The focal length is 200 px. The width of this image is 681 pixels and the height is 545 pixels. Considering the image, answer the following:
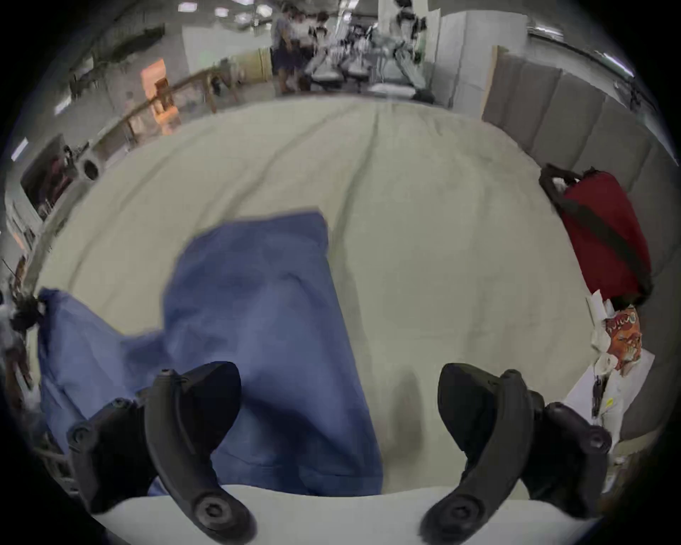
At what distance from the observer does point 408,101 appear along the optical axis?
0.520 meters

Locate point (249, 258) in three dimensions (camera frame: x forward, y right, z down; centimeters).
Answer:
(16.0, -7.8, -1.2)

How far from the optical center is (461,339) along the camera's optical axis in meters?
0.125

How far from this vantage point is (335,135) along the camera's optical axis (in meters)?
0.291

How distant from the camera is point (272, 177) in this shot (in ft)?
0.723

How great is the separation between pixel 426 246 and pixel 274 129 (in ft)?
1.214

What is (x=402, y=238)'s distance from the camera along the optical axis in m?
0.171

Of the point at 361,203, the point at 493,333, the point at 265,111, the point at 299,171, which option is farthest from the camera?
the point at 265,111

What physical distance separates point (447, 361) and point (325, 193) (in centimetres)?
19.0

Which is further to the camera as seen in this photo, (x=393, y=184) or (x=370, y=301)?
(x=393, y=184)

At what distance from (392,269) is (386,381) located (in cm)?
8.3

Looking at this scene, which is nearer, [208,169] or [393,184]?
[393,184]

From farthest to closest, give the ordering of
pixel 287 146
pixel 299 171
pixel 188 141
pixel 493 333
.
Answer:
1. pixel 188 141
2. pixel 287 146
3. pixel 299 171
4. pixel 493 333

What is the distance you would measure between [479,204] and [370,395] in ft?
0.796

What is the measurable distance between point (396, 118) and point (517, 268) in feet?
1.351

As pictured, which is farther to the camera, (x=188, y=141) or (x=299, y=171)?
(x=188, y=141)

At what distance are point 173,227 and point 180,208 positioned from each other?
37 mm

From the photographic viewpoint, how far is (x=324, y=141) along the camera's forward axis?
27.7 cm

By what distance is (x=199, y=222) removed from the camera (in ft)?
0.596

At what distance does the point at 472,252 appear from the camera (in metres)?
0.165

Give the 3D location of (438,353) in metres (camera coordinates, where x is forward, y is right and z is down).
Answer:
(0.121, 0.067, 0.055)

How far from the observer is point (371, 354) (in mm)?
121

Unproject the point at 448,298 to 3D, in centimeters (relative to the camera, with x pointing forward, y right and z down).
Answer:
(14.2, 8.4, 2.0)
